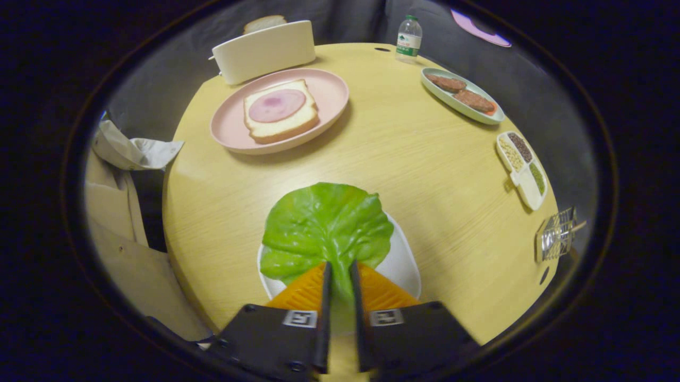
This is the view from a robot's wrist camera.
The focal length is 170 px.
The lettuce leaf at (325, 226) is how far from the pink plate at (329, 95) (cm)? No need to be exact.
Estimated: 21 cm.
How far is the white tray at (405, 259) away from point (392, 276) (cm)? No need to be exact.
Approximately 2 cm.
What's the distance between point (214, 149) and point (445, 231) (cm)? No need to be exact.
~33 cm
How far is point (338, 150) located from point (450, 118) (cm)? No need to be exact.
I'd say 20 cm.
